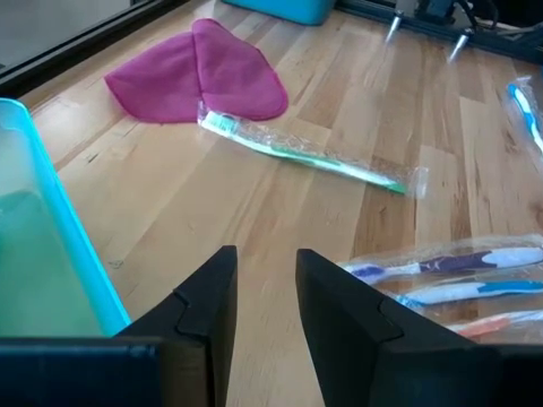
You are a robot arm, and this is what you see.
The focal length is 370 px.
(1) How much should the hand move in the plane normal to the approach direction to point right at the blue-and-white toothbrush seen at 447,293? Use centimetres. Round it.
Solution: Shift 13 centimetres right and 8 centimetres down.
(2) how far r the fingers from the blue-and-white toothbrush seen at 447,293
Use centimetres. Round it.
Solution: Looks like 19 centimetres.
